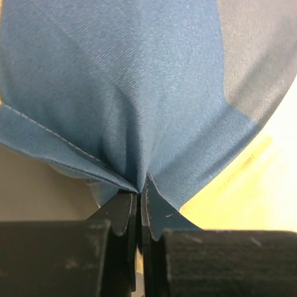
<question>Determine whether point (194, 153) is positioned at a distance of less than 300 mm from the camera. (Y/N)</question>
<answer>Y</answer>
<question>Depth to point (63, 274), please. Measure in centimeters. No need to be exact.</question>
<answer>Estimated at 3 cm.</answer>
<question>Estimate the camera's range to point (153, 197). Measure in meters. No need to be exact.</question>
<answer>Estimated at 0.10 m.</answer>
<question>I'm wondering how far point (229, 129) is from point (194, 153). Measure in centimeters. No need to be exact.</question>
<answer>roughly 4 cm</answer>
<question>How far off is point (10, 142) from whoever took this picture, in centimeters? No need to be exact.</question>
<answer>Close to 14 cm.</answer>
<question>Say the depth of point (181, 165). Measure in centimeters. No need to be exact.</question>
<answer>18 cm.</answer>
